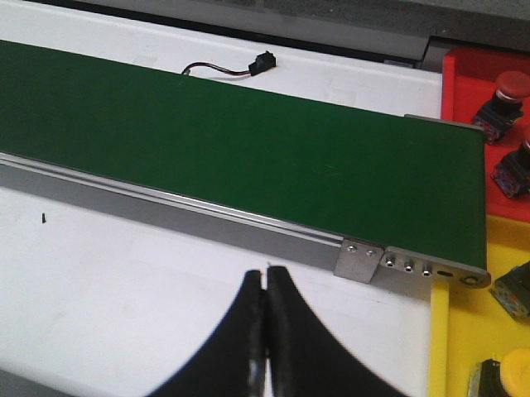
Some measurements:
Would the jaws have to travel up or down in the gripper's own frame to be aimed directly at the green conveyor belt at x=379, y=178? Down.
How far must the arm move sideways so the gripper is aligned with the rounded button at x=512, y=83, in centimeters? Right: 25.1 centimeters.
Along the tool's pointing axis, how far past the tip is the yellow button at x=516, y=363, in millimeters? About 115 millimeters.
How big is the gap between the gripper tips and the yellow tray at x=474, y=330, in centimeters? About 31.1 centimeters.
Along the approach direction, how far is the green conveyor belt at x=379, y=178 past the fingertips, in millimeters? About 248 millimeters.
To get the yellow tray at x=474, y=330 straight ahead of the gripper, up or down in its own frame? Down.
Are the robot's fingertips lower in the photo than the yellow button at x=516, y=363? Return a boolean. False.
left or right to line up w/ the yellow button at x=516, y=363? Right.
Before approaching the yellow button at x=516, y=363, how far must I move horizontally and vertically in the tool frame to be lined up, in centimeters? Right: 16.2 centimeters and down: 13.1 centimeters.
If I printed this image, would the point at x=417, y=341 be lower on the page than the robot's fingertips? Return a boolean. True.
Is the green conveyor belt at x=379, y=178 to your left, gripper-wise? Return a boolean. False
